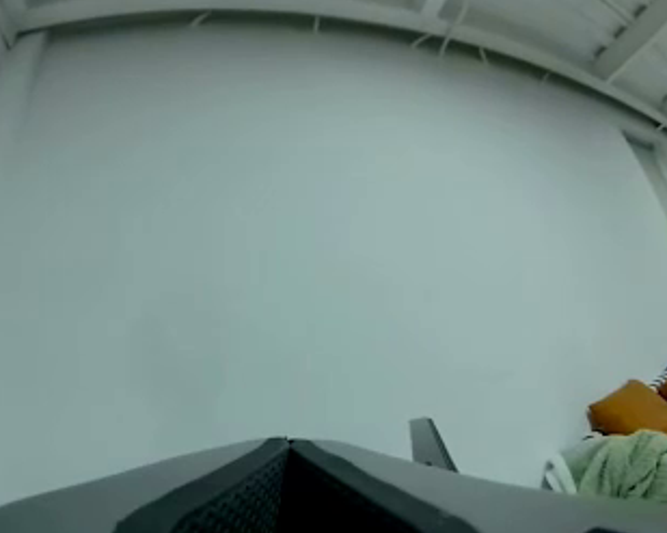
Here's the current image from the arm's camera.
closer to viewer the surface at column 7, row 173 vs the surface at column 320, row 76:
surface at column 7, row 173
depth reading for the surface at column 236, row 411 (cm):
77.2
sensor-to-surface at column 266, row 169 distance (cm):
104.1
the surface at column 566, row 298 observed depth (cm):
130.1
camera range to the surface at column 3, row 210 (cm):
71.0
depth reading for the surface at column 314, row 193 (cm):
106.6
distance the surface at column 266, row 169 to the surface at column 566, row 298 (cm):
134.6
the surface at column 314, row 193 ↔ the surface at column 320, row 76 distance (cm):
60.0
